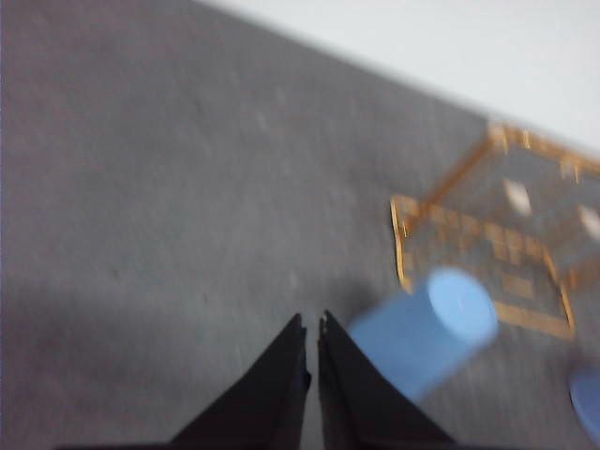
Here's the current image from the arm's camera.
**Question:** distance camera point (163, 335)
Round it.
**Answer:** Approximately 33 centimetres.

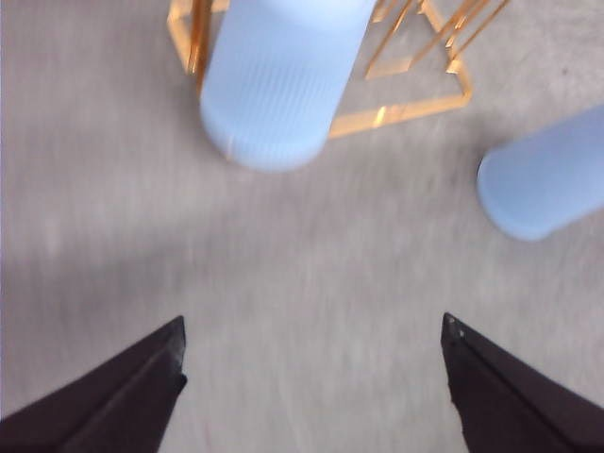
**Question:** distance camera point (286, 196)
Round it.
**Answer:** Approximately 31 centimetres.

